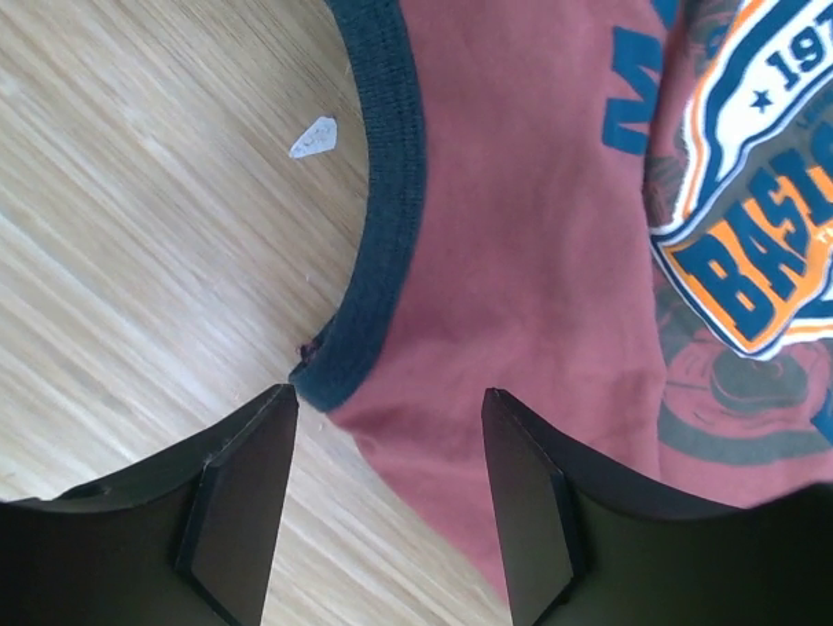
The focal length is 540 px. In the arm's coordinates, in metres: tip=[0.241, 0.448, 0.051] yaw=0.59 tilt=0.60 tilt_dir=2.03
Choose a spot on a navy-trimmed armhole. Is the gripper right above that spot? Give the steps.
Navy-trimmed armhole: at (340, 358)
Where the gripper would land: (380, 371)
Error right in the image ≈ -0.012 m
Error up in the image ≈ 0.005 m
Image right, in the arm's axes = (cos(yaw), sin(yaw)) = (cos(0.59), sin(0.59)) = (0.831, 0.556)
Image up, in the arm's axes = (-sin(yaw), cos(yaw)) = (-0.556, 0.831)
Move = error right · image right + error up · image up = -0.012 · (0.831, 0.556) + 0.005 · (-0.556, 0.831) = (-0.013, -0.003) m
New position = tip + move = (0.241, 0.448) + (-0.013, -0.003) = (0.228, 0.445) m
Length of the move = √((-0.013)² + (-0.003)²) = 0.013 m
Lined up (within 0.02 m)? 0.013 < 0.02, so yes
